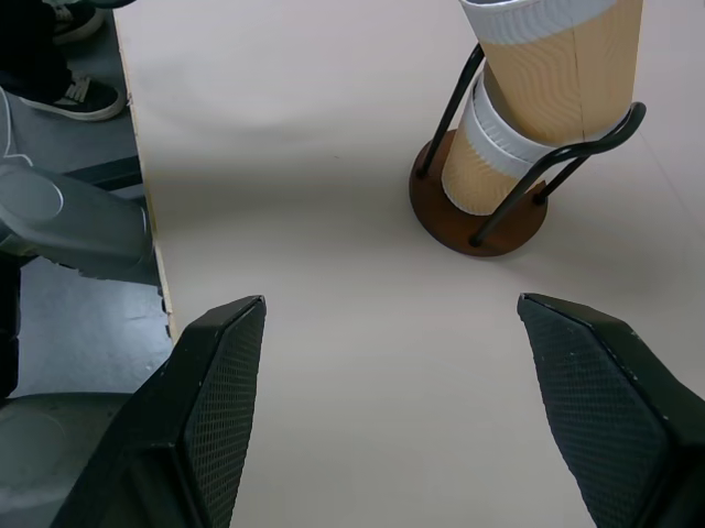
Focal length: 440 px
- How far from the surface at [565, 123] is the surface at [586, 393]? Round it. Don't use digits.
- eighteen centimetres
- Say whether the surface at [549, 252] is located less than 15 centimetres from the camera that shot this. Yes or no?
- no
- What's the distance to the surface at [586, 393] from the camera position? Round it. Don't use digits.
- eight centimetres
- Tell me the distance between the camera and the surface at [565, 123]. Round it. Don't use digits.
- twenty-one centimetres
